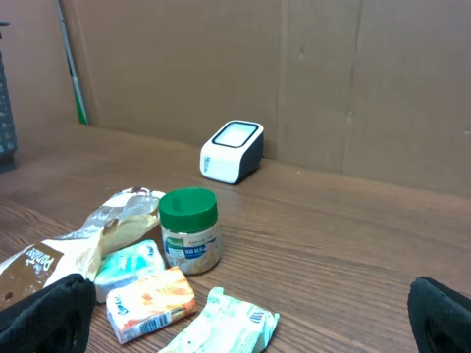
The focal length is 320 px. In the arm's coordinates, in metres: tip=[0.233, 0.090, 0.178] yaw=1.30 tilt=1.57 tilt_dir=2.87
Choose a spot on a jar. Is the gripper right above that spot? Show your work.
Jar: pixel (188, 212)
Going straight down, the gripper lands: below the image
Offset right in the image ≈ -0.073 m
Offset up in the image ≈ 0.223 m
Image right, in the arm's axes = (cos(yaw), sin(yaw)) = (cos(1.30), sin(1.30)) = (0.267, 0.964)
Image up, in the arm's axes = (-sin(yaw), cos(yaw)) = (-0.964, 0.267)
Move = offset right × image right + offset up × image up = -0.073 × (0.267, 0.964) + 0.223 × (-0.964, 0.267) = (-0.234, -0.011) m
New position = tip + move = (0.233, 0.090) + (-0.234, -0.011) = (-0.001, 0.079) m
Distance to move = √((-0.234)² + (-0.011)²) = 0.234 m
Lined up (within 0.02 m)? 0.234 ≥ 0.02, so no
